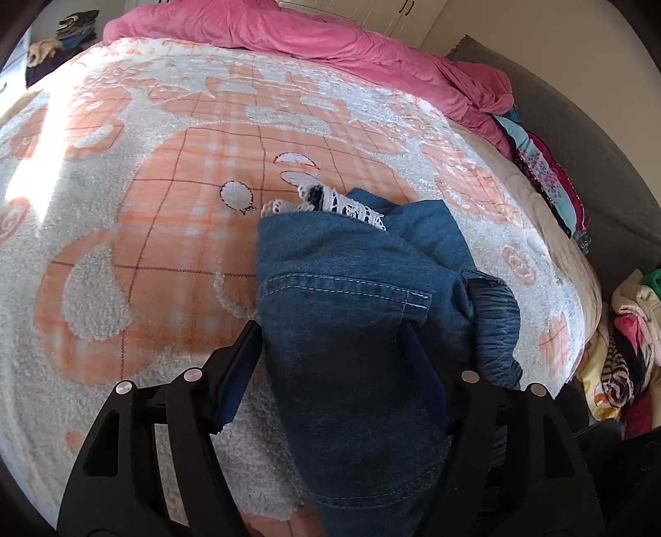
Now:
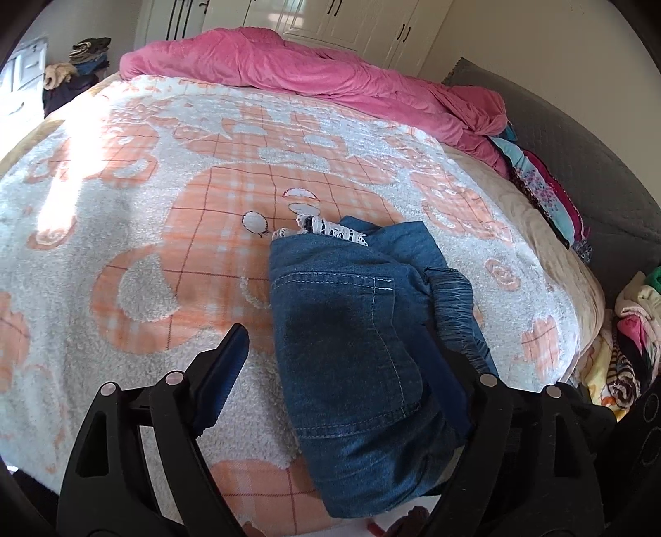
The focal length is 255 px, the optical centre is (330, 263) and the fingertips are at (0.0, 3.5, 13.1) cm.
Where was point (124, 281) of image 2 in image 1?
[69, 283]
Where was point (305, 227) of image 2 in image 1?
[310, 200]
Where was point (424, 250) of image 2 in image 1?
[447, 237]
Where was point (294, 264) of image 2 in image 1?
[296, 256]
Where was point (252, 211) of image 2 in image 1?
[233, 181]
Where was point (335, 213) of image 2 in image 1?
[339, 184]
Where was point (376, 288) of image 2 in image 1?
[408, 303]
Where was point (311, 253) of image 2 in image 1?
[321, 240]
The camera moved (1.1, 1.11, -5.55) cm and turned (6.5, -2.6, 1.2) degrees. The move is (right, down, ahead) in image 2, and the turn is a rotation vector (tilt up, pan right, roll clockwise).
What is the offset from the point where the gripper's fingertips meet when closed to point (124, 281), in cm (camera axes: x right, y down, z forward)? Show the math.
Match in image 1: (69, 283)
Lens distortion: too large to triangulate
Depth: about 14.7 cm
Right of the camera: about -15.7 cm
Down from the camera: about 1.4 cm
Offset = (right, down, depth) - fingertips = (-15.7, 1.4, 14.7) - (0.0, 3.5, 13.1) = (-15.7, -2.1, 1.6) cm
Between the fingers? no
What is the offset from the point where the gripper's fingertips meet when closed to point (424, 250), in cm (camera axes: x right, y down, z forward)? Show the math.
Match in image 1: (447, 237)
Lens distortion: too large to triangulate
Depth: about 25.1 cm
Right of the camera: about 9.7 cm
Down from the camera: about -1.3 cm
Offset = (right, down, depth) - fingertips = (9.7, -1.3, 25.1) - (0.0, 3.5, 13.1) = (9.7, -4.8, 12.0) cm
Between the fingers? no
